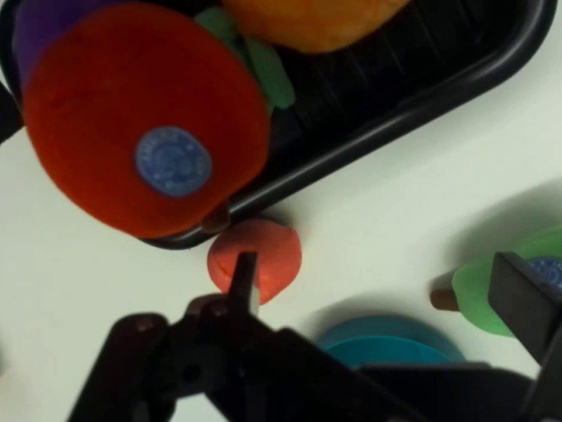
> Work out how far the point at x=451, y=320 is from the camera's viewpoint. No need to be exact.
27 centimeters
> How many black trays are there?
There is one black tray.
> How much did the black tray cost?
The photo can't show what the black tray cost.
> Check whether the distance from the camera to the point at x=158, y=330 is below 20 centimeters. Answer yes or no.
yes
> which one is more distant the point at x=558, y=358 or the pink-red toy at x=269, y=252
the pink-red toy at x=269, y=252
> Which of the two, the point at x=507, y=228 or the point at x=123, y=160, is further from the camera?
the point at x=507, y=228
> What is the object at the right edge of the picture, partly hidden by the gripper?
A green plush toy with a brown stem
